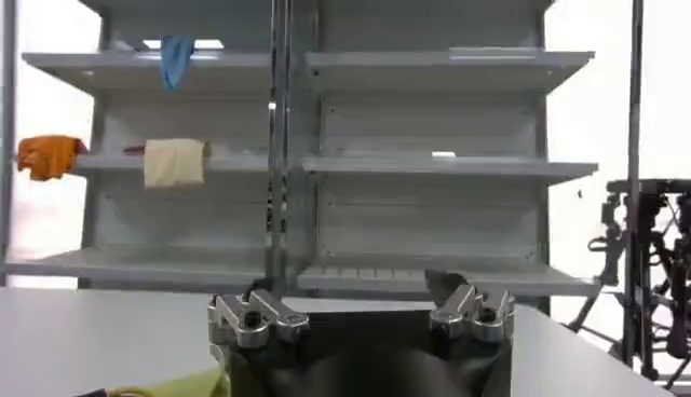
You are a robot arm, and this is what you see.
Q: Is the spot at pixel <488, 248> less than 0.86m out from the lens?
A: no
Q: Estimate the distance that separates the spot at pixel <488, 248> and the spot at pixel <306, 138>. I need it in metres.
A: 0.84
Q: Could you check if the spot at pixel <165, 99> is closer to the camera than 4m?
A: yes
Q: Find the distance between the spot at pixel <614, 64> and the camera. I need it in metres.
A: 1.44
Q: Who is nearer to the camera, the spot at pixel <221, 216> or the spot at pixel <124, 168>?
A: spot at pixel <124, 168>
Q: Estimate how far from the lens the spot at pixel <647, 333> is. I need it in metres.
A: 1.02
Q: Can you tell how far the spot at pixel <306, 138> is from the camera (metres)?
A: 1.24
